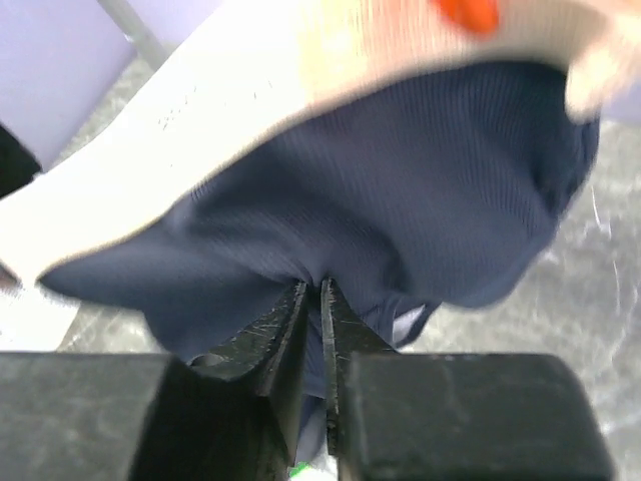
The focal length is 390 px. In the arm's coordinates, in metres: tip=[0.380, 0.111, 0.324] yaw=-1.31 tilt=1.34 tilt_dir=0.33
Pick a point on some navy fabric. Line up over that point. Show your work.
Navy fabric: pixel (401, 190)
Spot straight below the gripper: (314, 287)
Offset right in the image ~ 0.038 m
Offset up in the image ~ 0.026 m
Image right, in the arm's axes = (cos(yaw), sin(yaw)) = (cos(-1.31), sin(-1.31)) = (0.258, -0.966)
Image up, in the arm's axes = (-sin(yaw), cos(yaw)) = (0.966, 0.258)
Move = offset right * image right + offset up * image up = 0.038 * (0.258, -0.966) + 0.026 * (0.966, 0.258) = (0.035, -0.030) m
Target = tip + move = (0.380, 0.111) + (0.035, -0.030) = (0.415, 0.081) m
Length of the move = sqrt(0.035**2 + (-0.030)**2) = 0.046 m
Already lined up (within 0.02 m)? 0.046 >= 0.02, so no
